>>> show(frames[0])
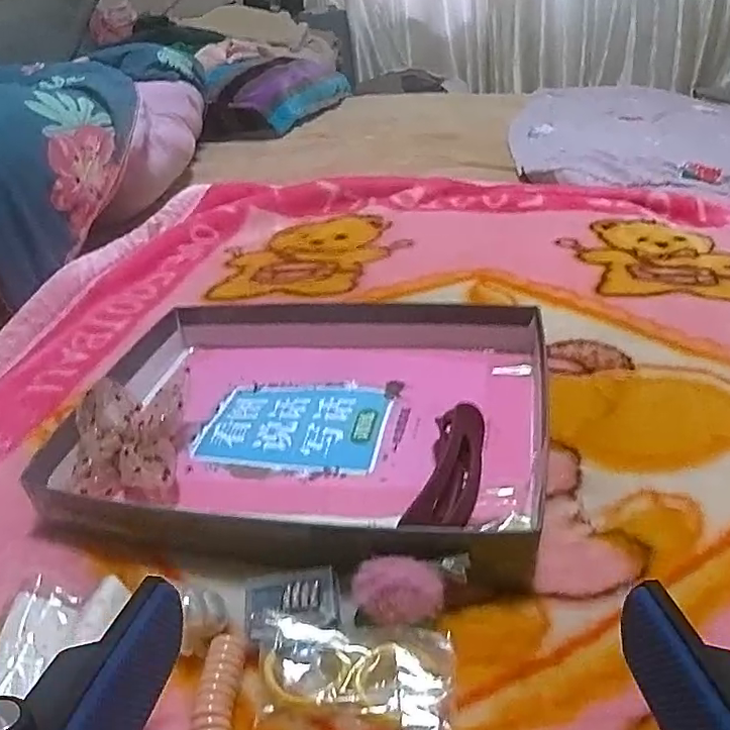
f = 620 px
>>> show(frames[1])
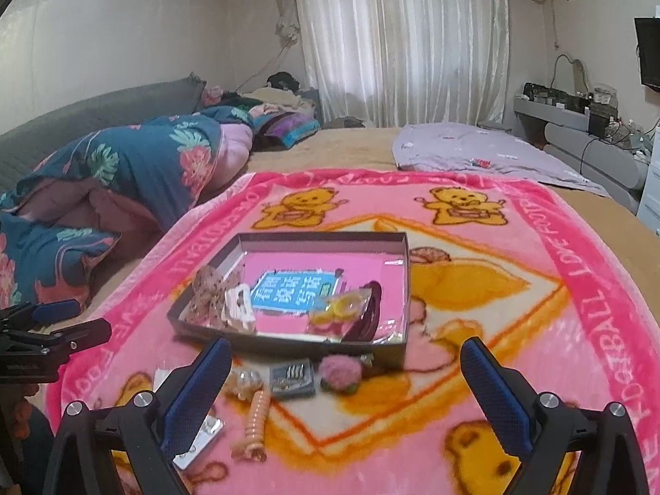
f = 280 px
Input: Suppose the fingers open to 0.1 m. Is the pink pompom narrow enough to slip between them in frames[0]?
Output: Yes.
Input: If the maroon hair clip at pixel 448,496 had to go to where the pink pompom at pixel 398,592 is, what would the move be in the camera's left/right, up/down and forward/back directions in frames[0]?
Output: 0.03 m left, 0.04 m down, 0.06 m back.
